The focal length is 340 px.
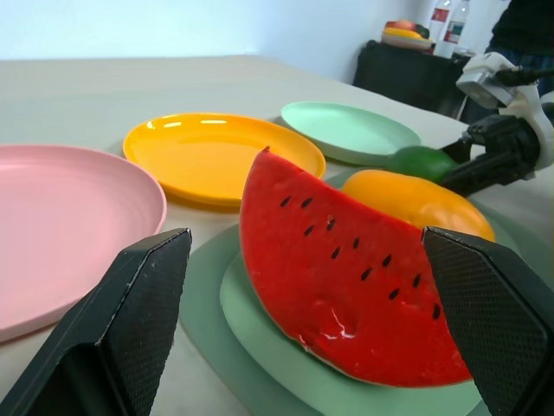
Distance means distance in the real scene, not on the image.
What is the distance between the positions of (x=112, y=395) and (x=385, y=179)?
22.3 centimetres

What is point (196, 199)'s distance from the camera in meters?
0.265

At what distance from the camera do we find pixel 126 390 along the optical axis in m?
0.063

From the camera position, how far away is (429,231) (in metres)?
0.097

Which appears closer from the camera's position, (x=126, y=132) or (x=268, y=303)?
(x=268, y=303)

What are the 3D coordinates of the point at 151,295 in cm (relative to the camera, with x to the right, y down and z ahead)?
(-2.6, 1.8, 7.2)

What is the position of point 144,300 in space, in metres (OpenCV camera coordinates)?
(-0.027, 0.018, 0.069)

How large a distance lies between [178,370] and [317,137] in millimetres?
346

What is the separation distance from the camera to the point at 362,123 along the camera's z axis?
1.725 ft

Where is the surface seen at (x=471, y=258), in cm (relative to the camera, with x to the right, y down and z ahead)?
(4.4, 1.1, 7.7)

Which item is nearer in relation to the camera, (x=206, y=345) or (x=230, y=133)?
(x=206, y=345)

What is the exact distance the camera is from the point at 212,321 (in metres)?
0.179

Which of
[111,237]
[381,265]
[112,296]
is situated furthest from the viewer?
[111,237]

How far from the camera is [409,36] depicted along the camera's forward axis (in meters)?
1.200

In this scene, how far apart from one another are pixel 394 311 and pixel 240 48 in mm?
886

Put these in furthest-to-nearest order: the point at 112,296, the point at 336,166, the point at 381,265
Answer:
the point at 336,166
the point at 381,265
the point at 112,296

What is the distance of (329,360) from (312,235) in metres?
0.057

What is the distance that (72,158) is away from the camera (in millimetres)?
281

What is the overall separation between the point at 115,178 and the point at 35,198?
56 millimetres

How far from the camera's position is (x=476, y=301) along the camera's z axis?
0.248 feet

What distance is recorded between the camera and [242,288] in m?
0.200

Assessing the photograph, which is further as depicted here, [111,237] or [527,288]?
[111,237]

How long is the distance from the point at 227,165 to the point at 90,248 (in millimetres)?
158
